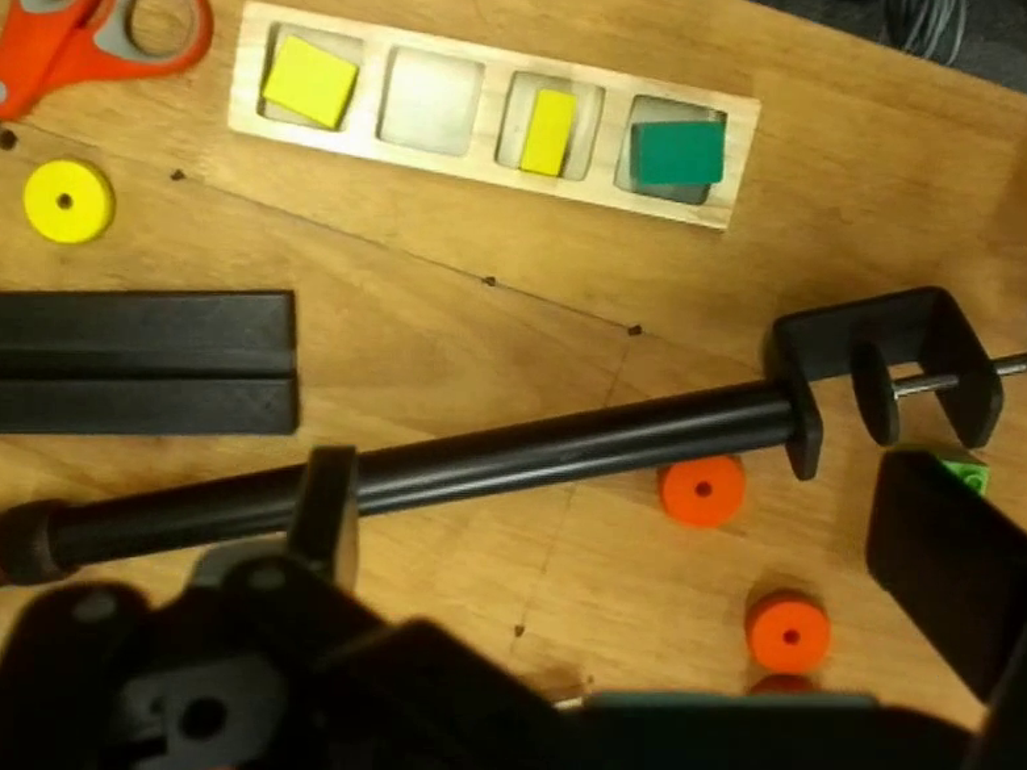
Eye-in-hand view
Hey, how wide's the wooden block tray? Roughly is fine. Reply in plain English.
The estimated width of the wooden block tray is 53mm.

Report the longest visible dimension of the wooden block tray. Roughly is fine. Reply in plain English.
The longest visible dimension of the wooden block tray is 214mm.

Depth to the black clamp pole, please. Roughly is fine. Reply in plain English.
The distance between the camera and the black clamp pole comes out to 401mm.

